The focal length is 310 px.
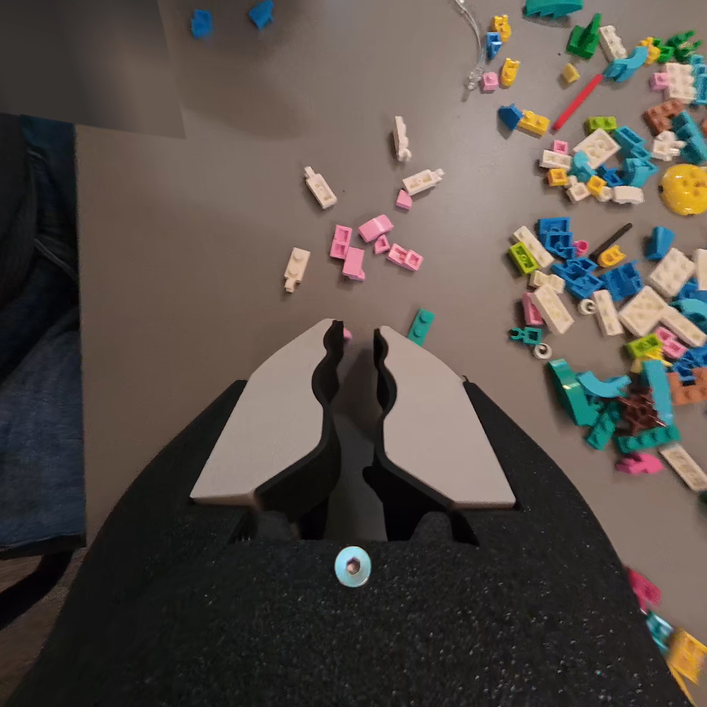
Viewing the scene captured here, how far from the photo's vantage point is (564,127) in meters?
0.179

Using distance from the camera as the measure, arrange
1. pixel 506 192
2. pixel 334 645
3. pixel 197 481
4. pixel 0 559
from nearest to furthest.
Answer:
1. pixel 334 645
2. pixel 197 481
3. pixel 506 192
4. pixel 0 559

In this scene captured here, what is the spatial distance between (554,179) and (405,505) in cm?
18.9

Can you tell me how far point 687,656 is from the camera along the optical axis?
138 mm

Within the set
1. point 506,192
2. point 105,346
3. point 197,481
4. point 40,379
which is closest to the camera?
point 197,481

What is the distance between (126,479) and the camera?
13.4 centimetres

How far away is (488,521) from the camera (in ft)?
0.195

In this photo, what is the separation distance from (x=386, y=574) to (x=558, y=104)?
253 mm

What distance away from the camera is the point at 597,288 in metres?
0.162

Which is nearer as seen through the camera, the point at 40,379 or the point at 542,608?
the point at 542,608

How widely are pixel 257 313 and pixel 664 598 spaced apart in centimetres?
23.5

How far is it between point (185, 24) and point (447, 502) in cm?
26.0

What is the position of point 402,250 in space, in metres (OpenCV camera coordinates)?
(0.025, -0.052, 0.157)

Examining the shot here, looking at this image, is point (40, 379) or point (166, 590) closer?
point (166, 590)

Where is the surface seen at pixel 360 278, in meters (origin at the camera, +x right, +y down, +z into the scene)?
(0.004, -0.037, 0.154)

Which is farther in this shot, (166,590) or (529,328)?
(529,328)

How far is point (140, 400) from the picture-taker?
0.140 m

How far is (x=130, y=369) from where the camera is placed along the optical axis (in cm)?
14.1

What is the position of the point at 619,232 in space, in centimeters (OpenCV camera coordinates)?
(14.7, -6.6, 16.9)

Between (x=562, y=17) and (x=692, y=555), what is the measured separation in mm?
312

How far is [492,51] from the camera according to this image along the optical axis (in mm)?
179

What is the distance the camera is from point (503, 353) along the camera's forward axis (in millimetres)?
157

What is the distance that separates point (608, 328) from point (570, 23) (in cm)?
19.5
